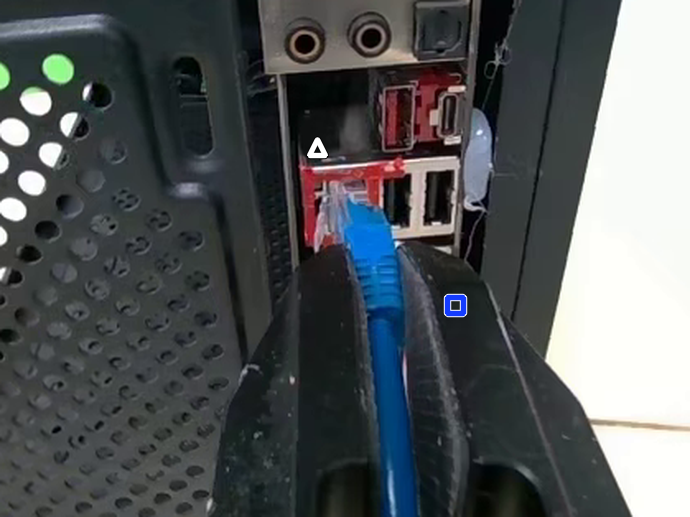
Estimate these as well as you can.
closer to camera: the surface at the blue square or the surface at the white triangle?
The surface at the blue square.
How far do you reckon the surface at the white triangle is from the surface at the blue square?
0.056m.
